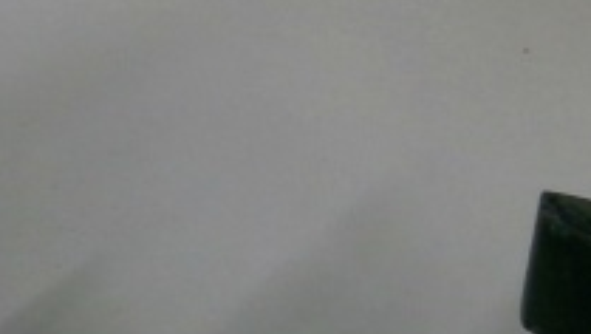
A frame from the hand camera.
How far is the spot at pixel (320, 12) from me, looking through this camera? Approximately 17.4 centimetres.
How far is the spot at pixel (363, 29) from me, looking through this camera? Approximately 17.4 centimetres.
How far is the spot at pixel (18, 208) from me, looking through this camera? Approximately 12.4 centimetres.
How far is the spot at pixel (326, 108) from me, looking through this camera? Approximately 15.6 centimetres.
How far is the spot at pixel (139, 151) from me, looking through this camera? Approximately 13.8 centimetres.
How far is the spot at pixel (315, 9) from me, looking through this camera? Approximately 17.4 centimetres.
